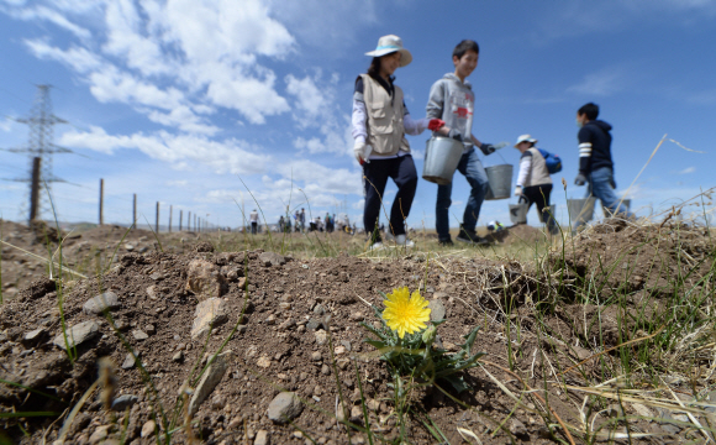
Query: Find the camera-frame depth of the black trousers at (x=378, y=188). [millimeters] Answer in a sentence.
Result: The depth of the black trousers at (x=378, y=188) is 2903 millimeters.
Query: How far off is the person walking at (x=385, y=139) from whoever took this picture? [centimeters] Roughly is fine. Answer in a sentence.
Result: The person walking at (x=385, y=139) has a depth from the camera of 282 centimeters.
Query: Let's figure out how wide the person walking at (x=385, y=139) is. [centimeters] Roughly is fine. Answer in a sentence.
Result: From the image, the width of the person walking at (x=385, y=139) is estimated at 53 centimeters.
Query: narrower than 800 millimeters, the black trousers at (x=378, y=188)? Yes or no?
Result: Yes.
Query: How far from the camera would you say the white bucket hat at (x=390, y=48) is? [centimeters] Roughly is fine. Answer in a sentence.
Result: The distance from the camera to the white bucket hat at (x=390, y=48) is 282 centimeters.
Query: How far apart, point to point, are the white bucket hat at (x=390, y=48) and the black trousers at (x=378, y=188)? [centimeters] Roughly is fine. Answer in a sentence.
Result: The estimated distance from the black trousers at (x=378, y=188) to the white bucket hat at (x=390, y=48) is 103 centimeters.
